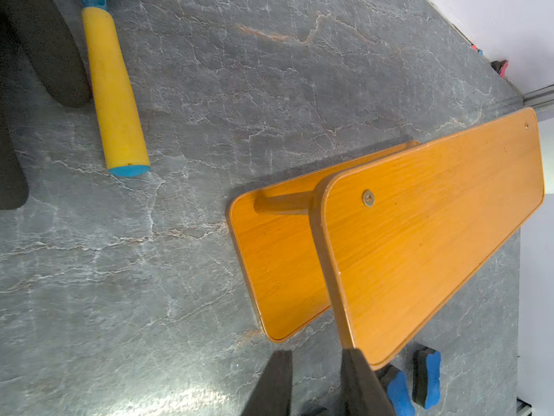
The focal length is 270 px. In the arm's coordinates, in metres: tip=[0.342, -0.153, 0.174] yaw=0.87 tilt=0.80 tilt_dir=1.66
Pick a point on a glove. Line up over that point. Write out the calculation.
Glove: pixel (1, 185)
Spot straight below the gripper: (312, 363)
Offset right in the image ≈ -0.112 m
Offset up in the image ≈ 0.068 m
Image right, in the arm's axes = (cos(yaw), sin(yaw)) = (cos(0.87), sin(0.87)) = (0.645, 0.764)
Image up, in the arm's axes = (-sin(yaw), cos(yaw)) = (-0.764, 0.645)
Move = offset right · image right + offset up · image up = -0.112 · (0.645, 0.764) + 0.068 · (-0.764, 0.645) = (-0.124, -0.042) m
New position = tip + move = (0.342, -0.153) + (-0.124, -0.042) = (0.218, -0.195) m
Length of the move = √((-0.124)² + (-0.042)²) = 0.131 m
Lined up to begin with (within 0.02 m)? 0.131 ≥ 0.02, so no
